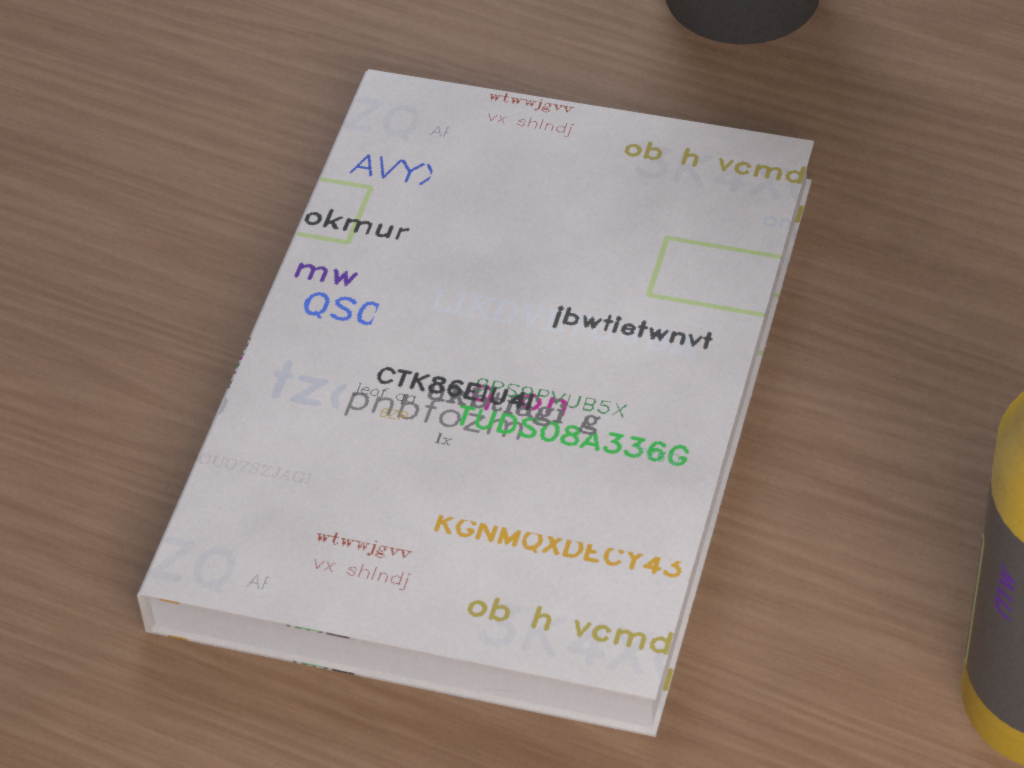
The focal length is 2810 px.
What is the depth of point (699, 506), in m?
0.805
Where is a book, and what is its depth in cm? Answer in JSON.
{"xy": [490, 402], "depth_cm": 83.3}
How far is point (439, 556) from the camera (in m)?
0.797
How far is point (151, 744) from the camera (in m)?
0.783
